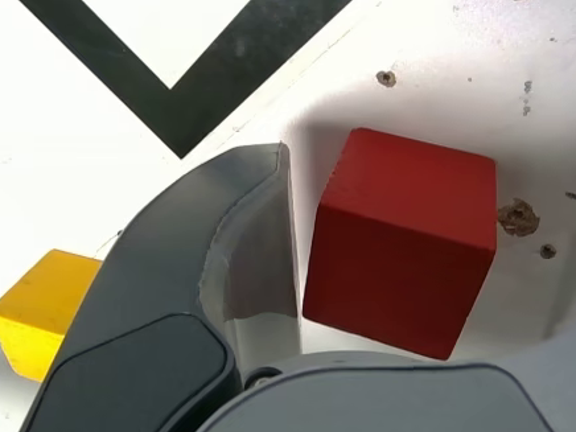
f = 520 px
Operator: In this photo, does the red cube @ (402, 238) lie less than 9.2 inches from the point the shot was taken from? True or false? Don't guess: give "n/a" if it isn't shown.
Robot: true
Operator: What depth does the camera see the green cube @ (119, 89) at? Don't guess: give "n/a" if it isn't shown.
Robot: n/a
Operator: Work out which of the spot at (533, 323) and the spot at (205, 396) is closer to the camera.
Robot: the spot at (205, 396)
